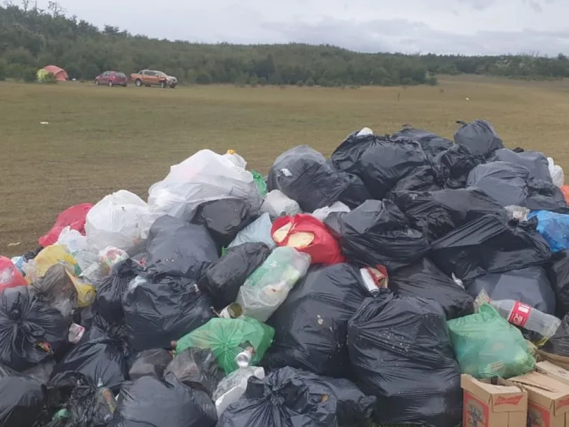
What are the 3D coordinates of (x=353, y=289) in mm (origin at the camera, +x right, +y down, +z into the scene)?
(371, 414, 3455)

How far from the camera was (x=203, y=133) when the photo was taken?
1530 cm

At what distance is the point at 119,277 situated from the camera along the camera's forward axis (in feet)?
12.2

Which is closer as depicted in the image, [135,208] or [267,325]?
[267,325]

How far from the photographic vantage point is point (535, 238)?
3.82 metres

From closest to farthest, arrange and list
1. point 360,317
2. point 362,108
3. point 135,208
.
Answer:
point 360,317
point 135,208
point 362,108

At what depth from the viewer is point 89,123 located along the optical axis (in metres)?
16.1

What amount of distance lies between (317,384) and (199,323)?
79 centimetres

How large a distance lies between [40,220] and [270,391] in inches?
200

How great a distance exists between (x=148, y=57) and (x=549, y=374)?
1614 inches

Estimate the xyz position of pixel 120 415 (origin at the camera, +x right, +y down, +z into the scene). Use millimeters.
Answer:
(-687, 847, 2653)

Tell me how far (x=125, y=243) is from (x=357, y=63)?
46692 mm

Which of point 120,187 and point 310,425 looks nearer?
point 310,425

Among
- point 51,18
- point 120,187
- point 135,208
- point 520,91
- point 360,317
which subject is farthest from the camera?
point 51,18

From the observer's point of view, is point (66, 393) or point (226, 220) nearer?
point (66, 393)

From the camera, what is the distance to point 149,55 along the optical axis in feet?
138

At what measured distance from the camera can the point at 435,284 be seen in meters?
3.63

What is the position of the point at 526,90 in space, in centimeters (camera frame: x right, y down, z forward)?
(1488, -759, 3942)

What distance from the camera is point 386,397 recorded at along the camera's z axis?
303 cm

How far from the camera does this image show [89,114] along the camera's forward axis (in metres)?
17.7

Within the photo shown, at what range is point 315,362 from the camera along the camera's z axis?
10.6ft

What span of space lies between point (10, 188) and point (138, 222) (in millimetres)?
4784

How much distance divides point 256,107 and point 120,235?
18.1 meters
